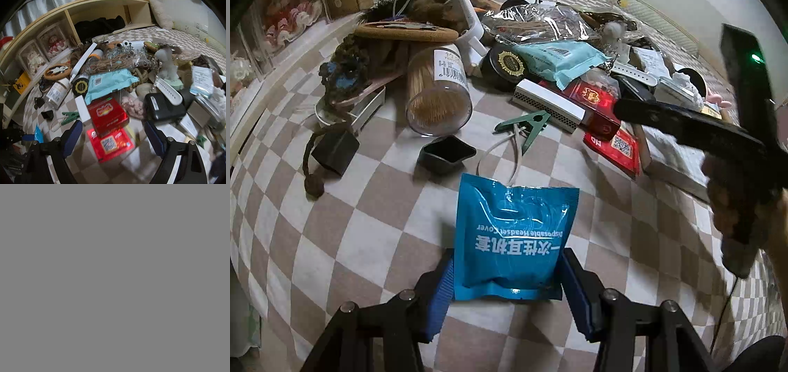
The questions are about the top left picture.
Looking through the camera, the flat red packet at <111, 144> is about 12.9 centimetres away.
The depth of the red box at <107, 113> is 14.5 centimetres.
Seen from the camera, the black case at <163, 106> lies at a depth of 12.5 centimetres.
